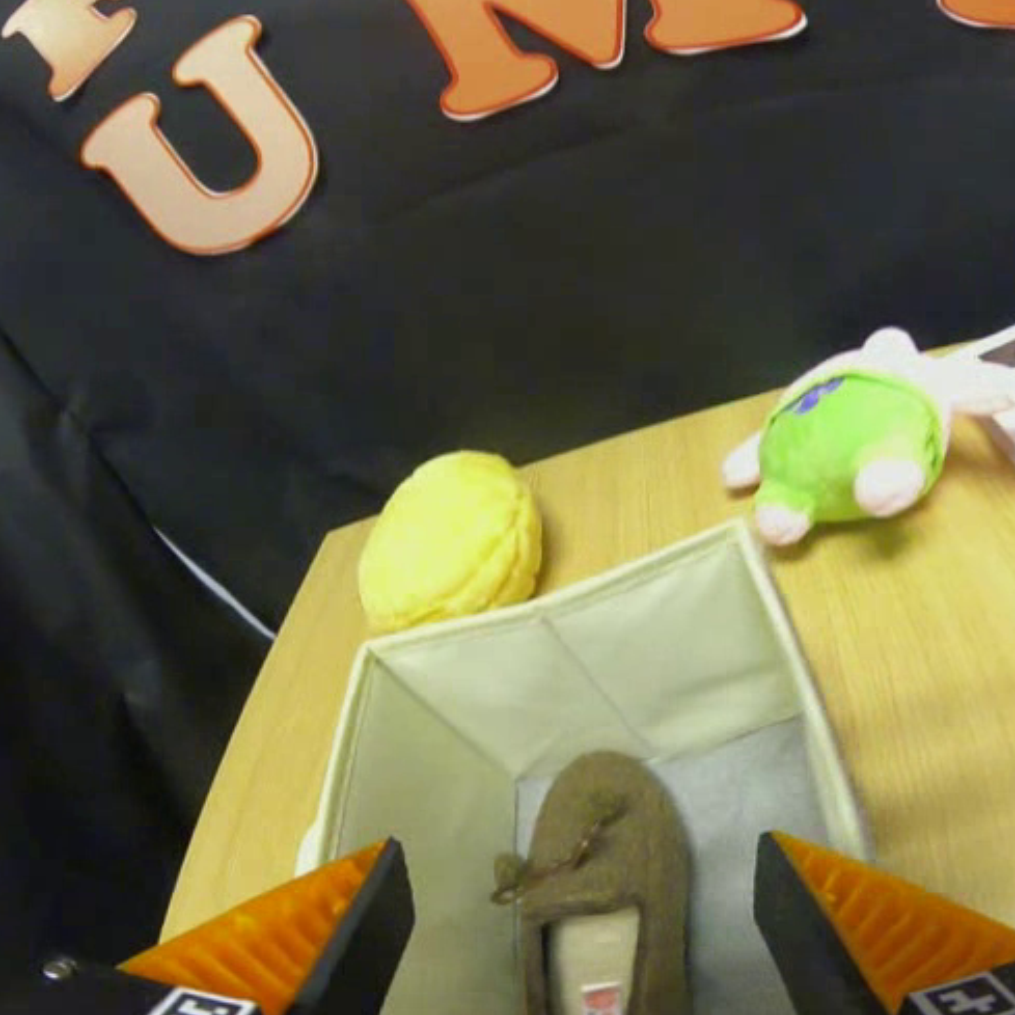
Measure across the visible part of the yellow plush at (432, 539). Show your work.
Physical size ≈ 14.1 cm
Opposite edges: (362, 555), (538, 516)
Apparent size = √((538 − 362)² + (555 − 516)²) = 180 px
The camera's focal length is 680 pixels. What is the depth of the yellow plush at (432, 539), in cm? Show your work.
Depth = focal length × physical size ÷ apparent size = 680 × 14.1 ÷ 180 = 53.3 cm
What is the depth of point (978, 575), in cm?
38.4
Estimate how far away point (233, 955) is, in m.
0.087
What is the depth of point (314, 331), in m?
0.701
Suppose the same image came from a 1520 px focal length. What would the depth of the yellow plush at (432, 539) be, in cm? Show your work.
Depth = focal length × physical size ÷ apparent size = 1520 × 14.1 ÷ 180 = 119.1 cm
